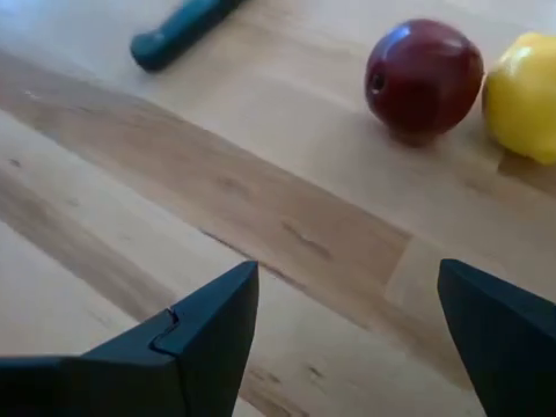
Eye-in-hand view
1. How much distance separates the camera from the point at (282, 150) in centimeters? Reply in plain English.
The estimated depth of the point at (282, 150) from the camera is 18.2 centimetres.
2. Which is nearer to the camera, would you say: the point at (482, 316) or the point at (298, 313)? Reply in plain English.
Comparing the point at (482, 316) with the point at (298, 313), the nearer to the camera is the point at (482, 316).
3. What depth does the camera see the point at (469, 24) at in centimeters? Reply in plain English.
Measured from the camera, the point at (469, 24) is 19.5 centimetres away.
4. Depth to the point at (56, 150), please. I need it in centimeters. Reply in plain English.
The point at (56, 150) is at a depth of 20.4 centimetres.
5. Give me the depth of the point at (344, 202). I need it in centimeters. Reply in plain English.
The depth of the point at (344, 202) is 16.5 centimetres.
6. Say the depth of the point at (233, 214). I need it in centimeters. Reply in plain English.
The scene depth at the point at (233, 214) is 17.2 centimetres.
